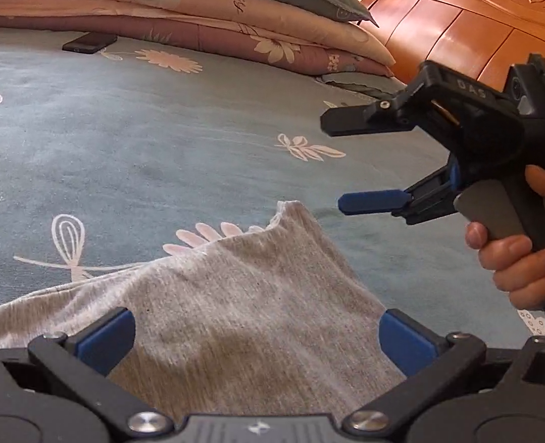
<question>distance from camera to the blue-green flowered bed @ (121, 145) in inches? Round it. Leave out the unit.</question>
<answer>15</answer>
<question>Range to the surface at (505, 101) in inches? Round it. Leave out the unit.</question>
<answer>7</answer>
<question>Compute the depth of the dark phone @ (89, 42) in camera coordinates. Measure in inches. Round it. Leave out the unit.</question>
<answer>27</answer>
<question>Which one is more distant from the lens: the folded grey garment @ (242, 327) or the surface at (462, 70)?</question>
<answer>surface at (462, 70)</answer>
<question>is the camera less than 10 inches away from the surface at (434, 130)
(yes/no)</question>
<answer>Yes</answer>
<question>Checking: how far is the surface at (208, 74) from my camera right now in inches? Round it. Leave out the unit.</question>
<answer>29</answer>
